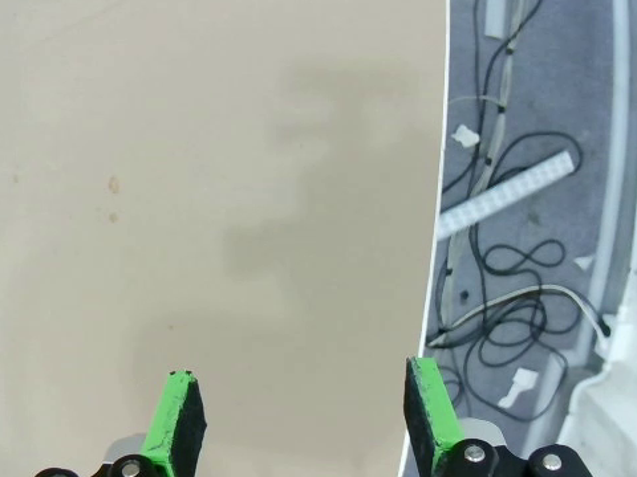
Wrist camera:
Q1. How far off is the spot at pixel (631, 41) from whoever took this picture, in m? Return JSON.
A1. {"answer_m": 1.163}

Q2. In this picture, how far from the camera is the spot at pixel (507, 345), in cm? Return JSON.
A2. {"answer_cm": 138.2}

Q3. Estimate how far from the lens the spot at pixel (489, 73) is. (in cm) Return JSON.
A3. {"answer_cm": 120.2}

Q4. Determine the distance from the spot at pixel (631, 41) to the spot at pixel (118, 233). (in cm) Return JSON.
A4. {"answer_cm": 151.0}

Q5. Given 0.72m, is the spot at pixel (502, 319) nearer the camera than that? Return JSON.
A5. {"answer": false}

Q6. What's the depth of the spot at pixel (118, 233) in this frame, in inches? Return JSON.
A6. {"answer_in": 12.3}

